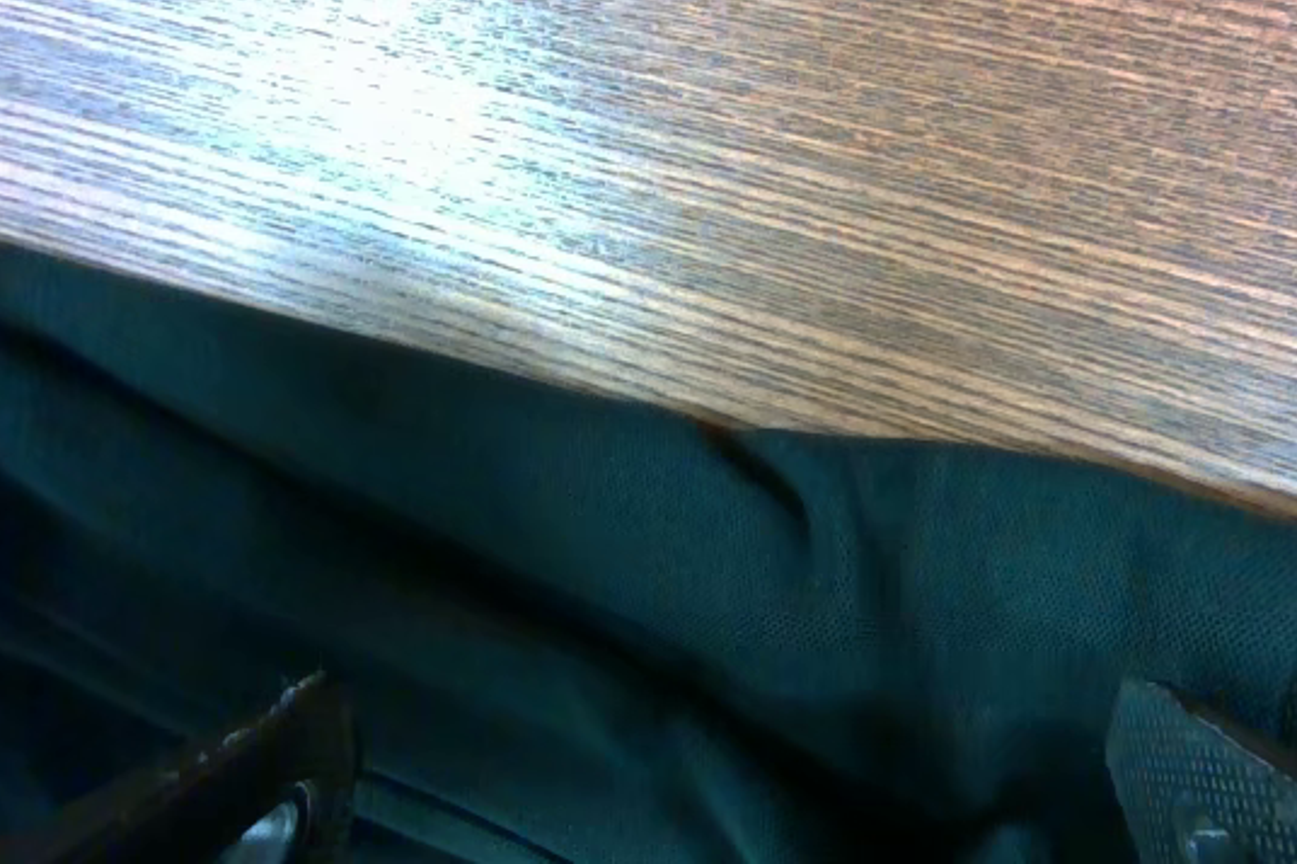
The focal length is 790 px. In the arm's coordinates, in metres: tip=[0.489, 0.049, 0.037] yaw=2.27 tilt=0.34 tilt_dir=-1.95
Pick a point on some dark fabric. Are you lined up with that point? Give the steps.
Dark fabric: pixel (702, 644)
Where the gripper would land: (793, 595)
Gap right in the picture ≈ -0.017 m
Gap up in the picture ≈ -0.011 m
Picture right, in the arm's axes = (cos(yaw), sin(yaw)) = (cos(2.27), sin(2.27)) = (-0.644, 0.765)
Picture up, in the arm's axes = (-sin(yaw), cos(yaw)) = (-0.765, -0.644)
Move = gap right · picture right + gap up · picture up = -0.017 · (-0.644, 0.765) + (-0.011) · (-0.765, -0.644) = (0.019, -0.006) m
Goal = tip + move = (0.489, 0.049) + (0.019, -0.006) = (0.508, 0.043) m
Distance to move = √(0.019² + (-0.006)²) = 0.01992 m
Lined up (within 0.02 m)? 0.01992 < 0.02, so yes
